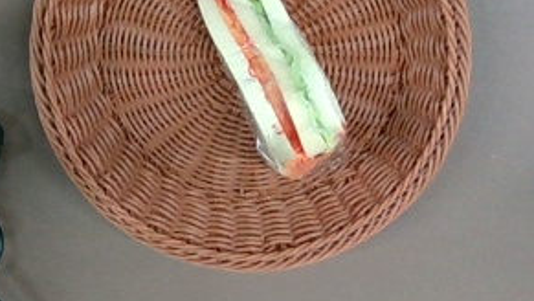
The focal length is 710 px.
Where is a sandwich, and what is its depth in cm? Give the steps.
Location: (283, 85)
Edge pixels: (236, 84), (311, 52)
Apparent span = √((311 - 236)² + (84 - 52)²) = 82 px
Physical span ≈ 5.0 cm
Depth = focal length × physical span / apparent span = 710 × 5.0 / 82 = 43.3 cm
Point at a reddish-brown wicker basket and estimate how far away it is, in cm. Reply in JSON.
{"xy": [140, 111], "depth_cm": 52.7}
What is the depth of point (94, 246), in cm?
57.0
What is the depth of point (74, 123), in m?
0.497
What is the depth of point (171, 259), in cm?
57.3
